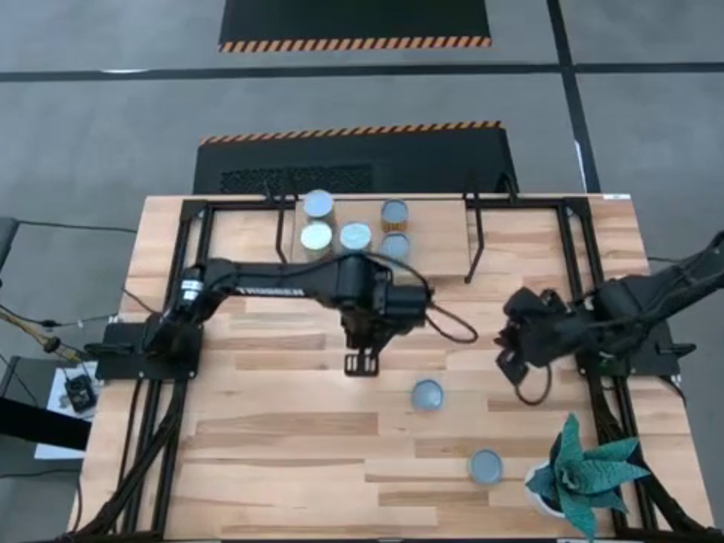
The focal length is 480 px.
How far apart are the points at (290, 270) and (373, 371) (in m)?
0.222
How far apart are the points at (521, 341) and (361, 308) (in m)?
0.301
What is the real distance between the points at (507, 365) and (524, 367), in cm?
3.3
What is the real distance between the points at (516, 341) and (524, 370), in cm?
5.4
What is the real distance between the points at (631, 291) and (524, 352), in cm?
19.3
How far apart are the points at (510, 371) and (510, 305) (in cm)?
10.3
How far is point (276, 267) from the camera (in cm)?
65.5
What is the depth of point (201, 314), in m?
0.686
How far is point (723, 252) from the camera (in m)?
0.663
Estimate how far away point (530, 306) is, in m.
0.758
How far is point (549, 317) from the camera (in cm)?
75.6
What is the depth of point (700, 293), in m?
0.779
